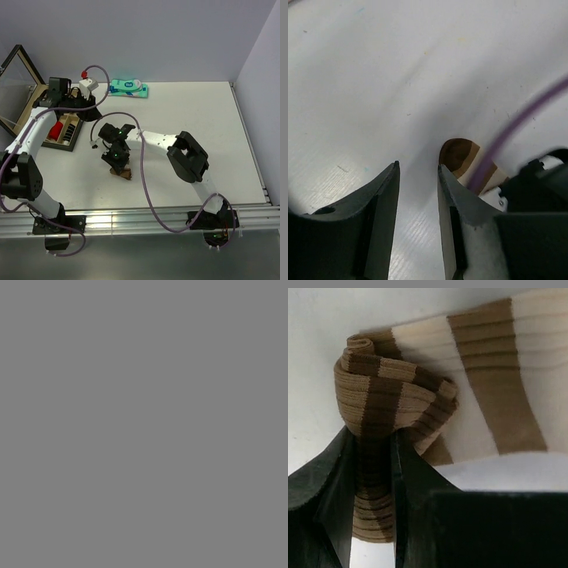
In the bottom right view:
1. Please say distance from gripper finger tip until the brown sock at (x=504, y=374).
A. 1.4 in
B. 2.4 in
B.
